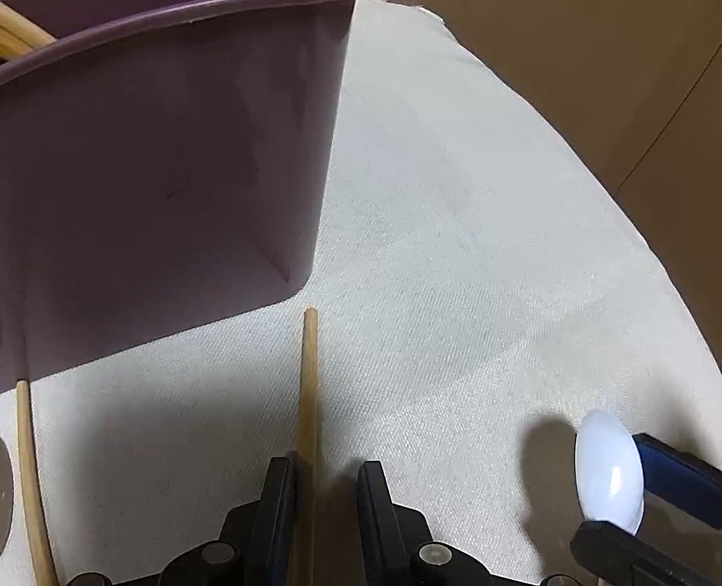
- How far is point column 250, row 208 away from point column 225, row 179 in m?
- 0.013 metres.
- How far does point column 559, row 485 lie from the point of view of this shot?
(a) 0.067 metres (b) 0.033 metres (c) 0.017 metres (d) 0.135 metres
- d
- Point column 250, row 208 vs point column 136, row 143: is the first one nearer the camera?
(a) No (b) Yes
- a
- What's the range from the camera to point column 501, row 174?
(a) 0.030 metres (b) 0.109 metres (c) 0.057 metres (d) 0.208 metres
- d
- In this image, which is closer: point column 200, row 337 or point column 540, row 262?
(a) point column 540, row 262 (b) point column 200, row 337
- b
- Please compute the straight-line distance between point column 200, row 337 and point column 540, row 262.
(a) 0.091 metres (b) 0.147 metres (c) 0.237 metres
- b
